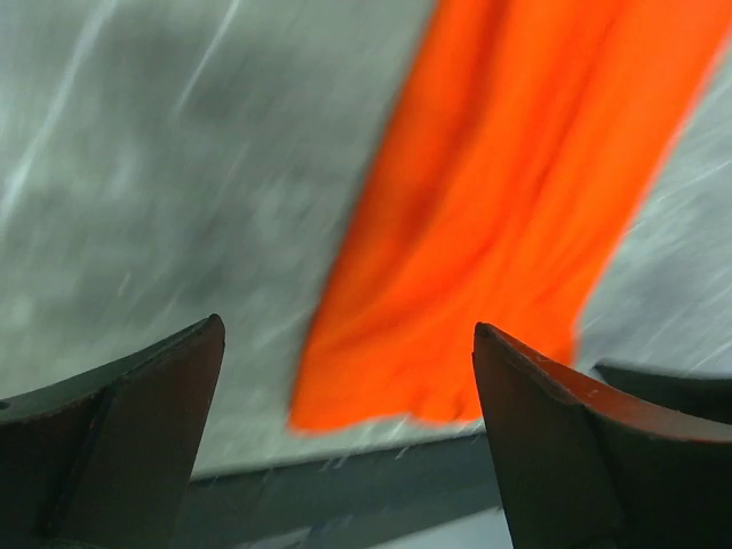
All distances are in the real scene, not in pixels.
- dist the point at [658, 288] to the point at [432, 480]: 0.259 metres
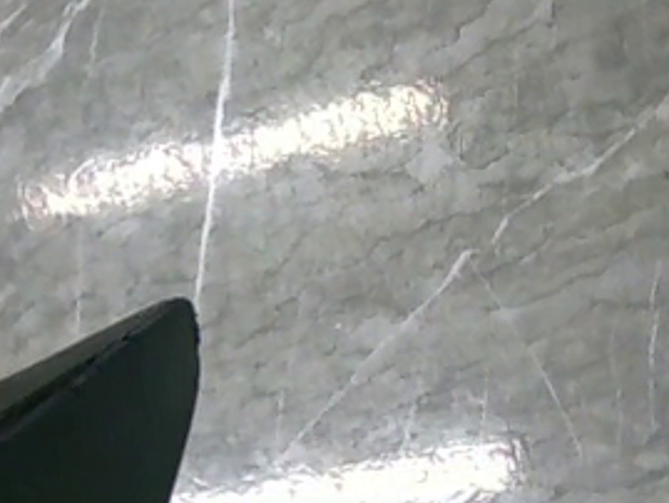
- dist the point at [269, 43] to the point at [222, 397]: 0.112 metres
